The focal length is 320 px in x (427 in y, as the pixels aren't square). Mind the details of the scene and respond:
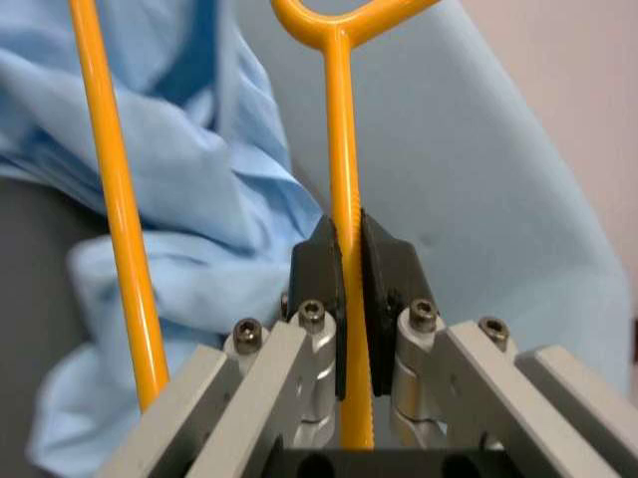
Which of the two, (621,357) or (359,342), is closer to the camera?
(359,342)

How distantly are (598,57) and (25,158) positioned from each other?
827mm

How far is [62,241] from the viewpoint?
0.285m

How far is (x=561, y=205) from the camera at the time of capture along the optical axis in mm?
558

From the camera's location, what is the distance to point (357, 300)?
12.7 cm

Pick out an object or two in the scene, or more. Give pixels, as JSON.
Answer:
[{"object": "yellow hanger", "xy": [344, 199]}, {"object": "shirt", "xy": [190, 190]}]

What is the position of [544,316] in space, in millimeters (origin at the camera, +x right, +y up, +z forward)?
(392, -96, 553)

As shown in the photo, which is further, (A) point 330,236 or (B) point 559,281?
(B) point 559,281

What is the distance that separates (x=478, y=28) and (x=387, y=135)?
0.248 metres

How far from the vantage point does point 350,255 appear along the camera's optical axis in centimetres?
13.0

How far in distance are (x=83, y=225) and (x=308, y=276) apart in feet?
0.959

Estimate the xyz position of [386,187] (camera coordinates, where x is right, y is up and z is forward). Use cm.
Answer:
(14.1, 8.1, 65.1)

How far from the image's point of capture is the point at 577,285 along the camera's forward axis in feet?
1.805

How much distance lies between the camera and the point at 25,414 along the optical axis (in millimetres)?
226

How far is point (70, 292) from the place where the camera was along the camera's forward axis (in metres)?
0.275

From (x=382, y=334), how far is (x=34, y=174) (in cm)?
33.8

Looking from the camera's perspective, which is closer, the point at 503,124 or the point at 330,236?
the point at 330,236

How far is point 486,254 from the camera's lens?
0.608 metres
